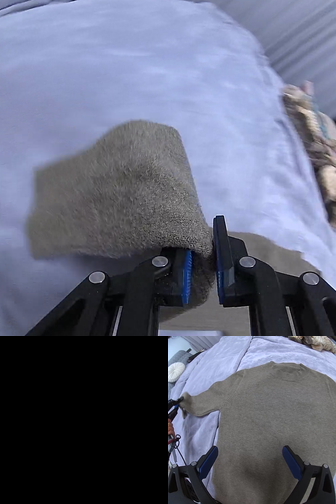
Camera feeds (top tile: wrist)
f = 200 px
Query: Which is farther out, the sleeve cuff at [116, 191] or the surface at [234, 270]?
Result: the sleeve cuff at [116, 191]
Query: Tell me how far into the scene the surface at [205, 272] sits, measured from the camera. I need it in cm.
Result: 9 cm
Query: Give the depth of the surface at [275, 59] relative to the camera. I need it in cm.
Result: 118 cm
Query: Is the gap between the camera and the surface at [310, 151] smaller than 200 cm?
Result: yes
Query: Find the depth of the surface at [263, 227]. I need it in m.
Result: 0.31 m
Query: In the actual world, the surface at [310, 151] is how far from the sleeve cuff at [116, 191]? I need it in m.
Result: 0.77 m
